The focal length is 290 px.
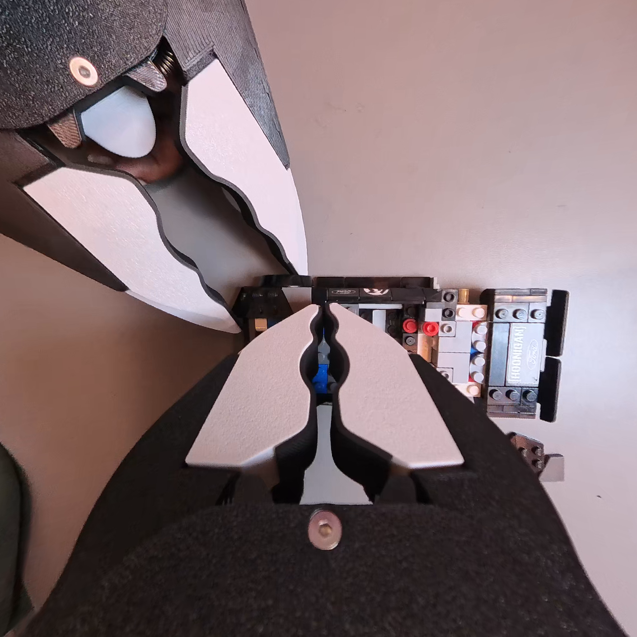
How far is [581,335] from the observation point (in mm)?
162

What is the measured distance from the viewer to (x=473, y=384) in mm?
149

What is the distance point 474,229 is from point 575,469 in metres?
0.158

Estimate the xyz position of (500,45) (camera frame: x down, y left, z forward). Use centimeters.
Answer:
(-14.1, -9.4, 15.1)

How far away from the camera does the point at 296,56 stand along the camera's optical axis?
16.1 cm

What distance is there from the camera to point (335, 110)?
6.37 inches

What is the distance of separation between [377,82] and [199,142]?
11.2cm

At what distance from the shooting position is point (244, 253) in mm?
174

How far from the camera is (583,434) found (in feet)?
0.550

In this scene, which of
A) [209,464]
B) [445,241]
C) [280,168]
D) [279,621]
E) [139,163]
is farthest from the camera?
[445,241]

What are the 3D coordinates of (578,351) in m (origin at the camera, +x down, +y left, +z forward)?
(0.019, -0.151, 0.163)

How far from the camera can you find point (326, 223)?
169mm

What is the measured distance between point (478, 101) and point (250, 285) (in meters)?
0.159

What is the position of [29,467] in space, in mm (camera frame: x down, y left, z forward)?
(103, 200, 202)

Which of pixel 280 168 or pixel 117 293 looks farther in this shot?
pixel 117 293

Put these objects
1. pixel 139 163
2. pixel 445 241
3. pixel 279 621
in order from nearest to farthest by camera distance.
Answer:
pixel 279 621, pixel 139 163, pixel 445 241

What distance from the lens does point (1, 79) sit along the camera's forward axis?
7.7 cm

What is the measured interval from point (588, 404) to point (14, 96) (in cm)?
27.6

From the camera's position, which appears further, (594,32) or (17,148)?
(594,32)

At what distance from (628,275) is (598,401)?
7.4 cm

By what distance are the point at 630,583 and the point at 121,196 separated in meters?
0.346

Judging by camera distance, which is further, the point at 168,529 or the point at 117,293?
the point at 117,293

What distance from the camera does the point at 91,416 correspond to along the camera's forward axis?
19.4 cm
